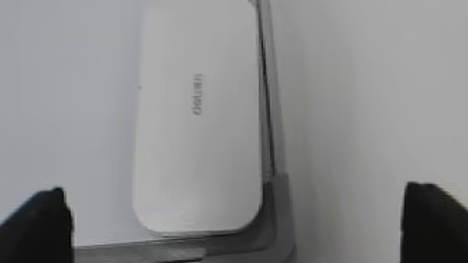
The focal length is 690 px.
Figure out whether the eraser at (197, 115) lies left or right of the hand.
My answer: left.
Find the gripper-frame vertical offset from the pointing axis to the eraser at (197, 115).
Move 8.0 centimetres down.
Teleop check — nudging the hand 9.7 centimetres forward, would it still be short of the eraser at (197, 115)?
Yes
